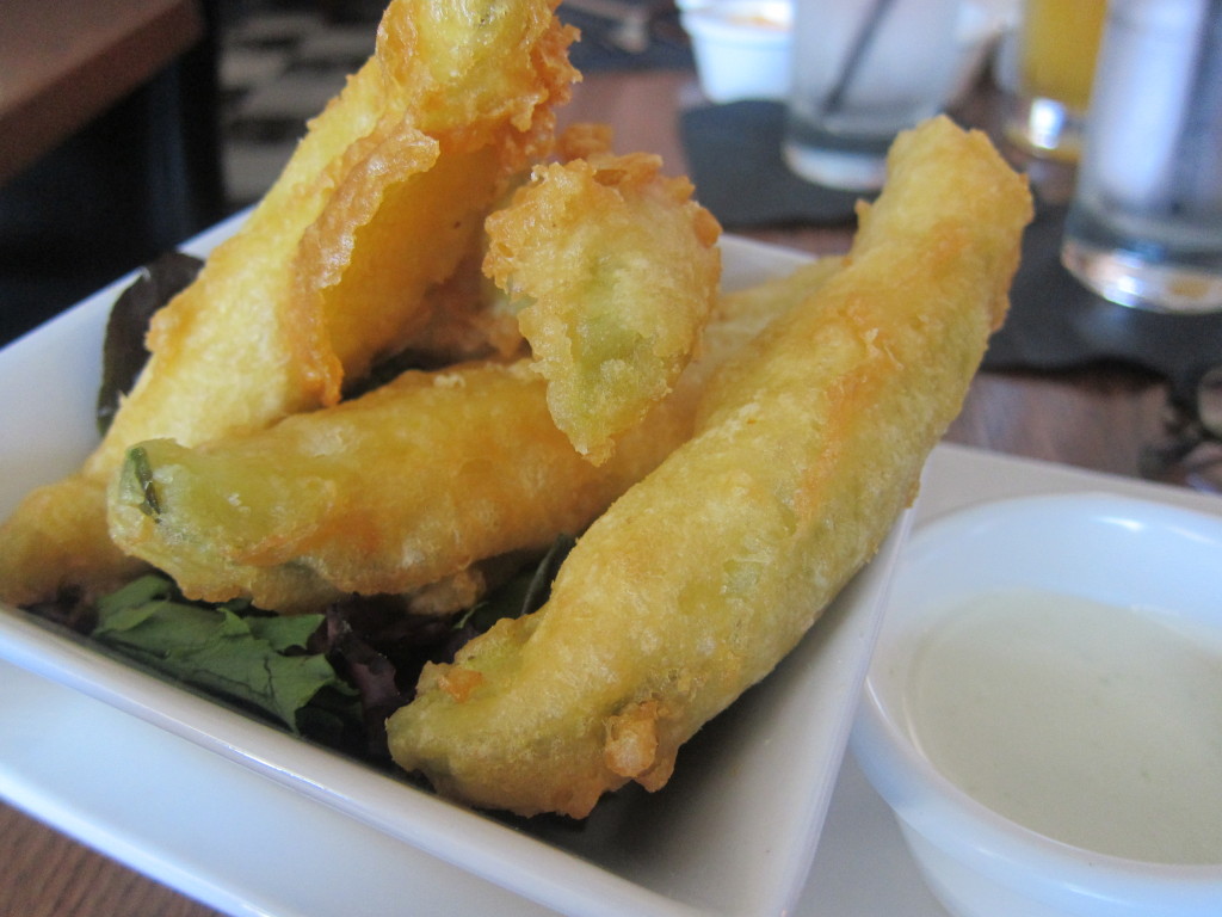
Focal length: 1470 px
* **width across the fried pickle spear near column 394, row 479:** 2.7 cm
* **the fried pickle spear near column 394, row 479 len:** 10.4 cm
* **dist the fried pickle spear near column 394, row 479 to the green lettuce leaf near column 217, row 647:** 3.4 cm
